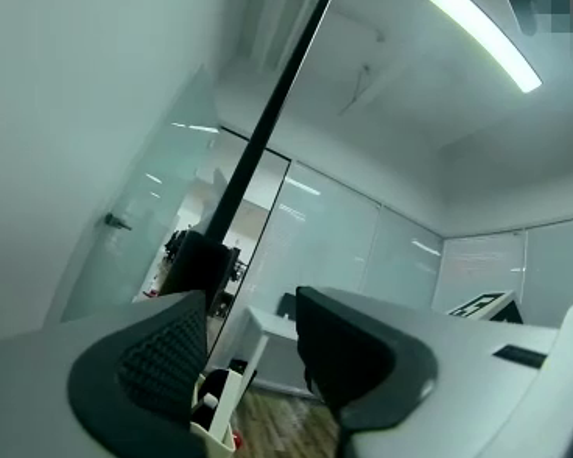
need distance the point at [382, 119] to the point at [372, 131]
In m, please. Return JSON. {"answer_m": 0.29}
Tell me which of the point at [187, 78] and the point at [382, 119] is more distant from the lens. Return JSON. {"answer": "point at [382, 119]"}
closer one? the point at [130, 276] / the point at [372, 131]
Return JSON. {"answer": "point at [130, 276]"}
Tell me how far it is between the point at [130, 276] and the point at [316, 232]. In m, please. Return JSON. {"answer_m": 1.80}
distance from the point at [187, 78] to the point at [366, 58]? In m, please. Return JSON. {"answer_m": 1.88}
